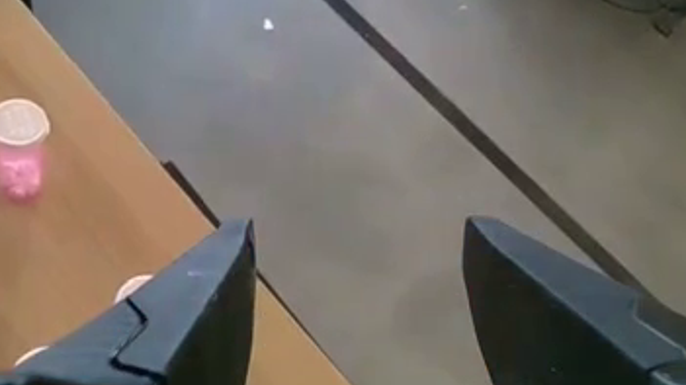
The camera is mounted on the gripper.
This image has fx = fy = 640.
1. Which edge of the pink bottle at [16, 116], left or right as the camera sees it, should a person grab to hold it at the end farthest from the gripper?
Left.
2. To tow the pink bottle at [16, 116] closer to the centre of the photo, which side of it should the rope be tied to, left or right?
Right.
